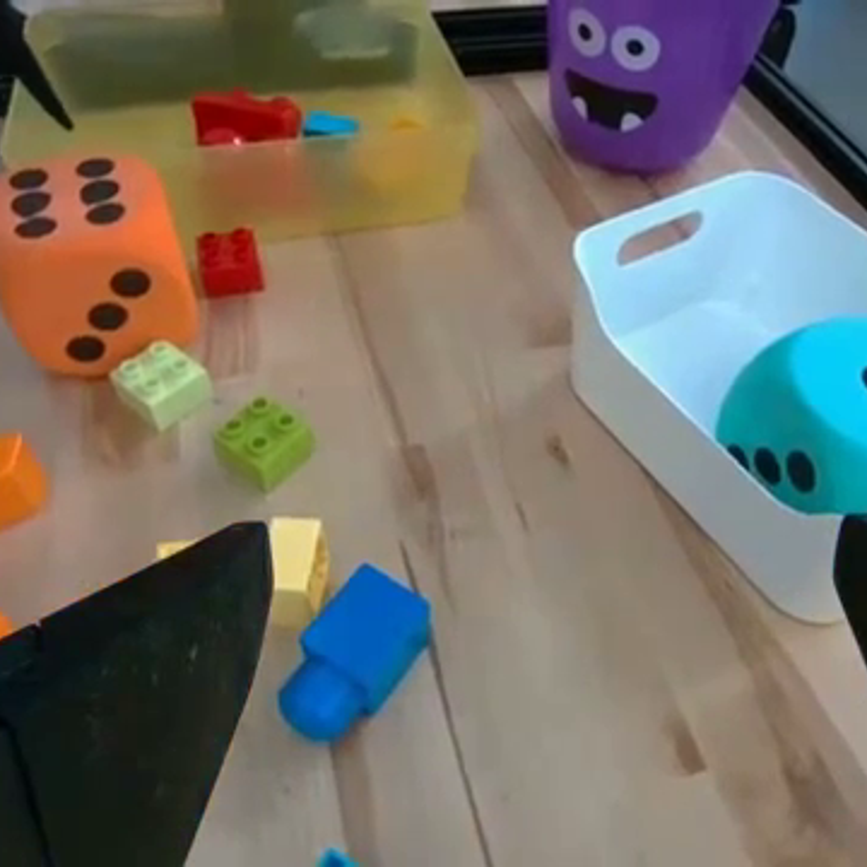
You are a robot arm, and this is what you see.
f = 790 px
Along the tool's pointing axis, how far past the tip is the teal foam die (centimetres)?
17

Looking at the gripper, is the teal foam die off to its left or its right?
right

